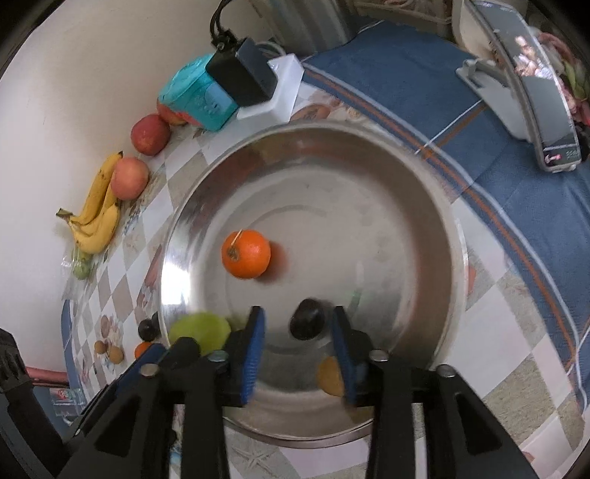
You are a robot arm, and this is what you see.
> Compute the depth of the spot at pixel <168, 112> in camera coordinates. In millimetres, please. No need to be exact.
289
> What's the distance from my viewpoint to the spot at pixel <120, 144>? In millimetres, please. No need to be exact.
345
> Please report the distance between the lens and the spot at pixel <304, 385>. In millimetres, please. No need to be exact.
140
> In this picture, how far from the camera is the spot at pixel <117, 269>? In millimetres, please. No need to be exact.
290
> Estimate the distance from the camera to the spot at pixel <334, 247>. In millimetres, please. No need to be exact.
162
> What's the distance to the spot at pixel <489, 264> from the camera position? In millimetres, please. No need to be exact.
112
> Can you tell how far the spot at pixel <468, 233> is from the camera? In millimetres, please. No need to be exact.
124
